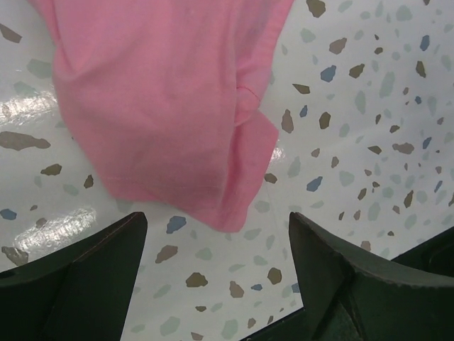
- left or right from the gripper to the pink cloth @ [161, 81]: left
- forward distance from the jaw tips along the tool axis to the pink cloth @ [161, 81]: 5.7 cm
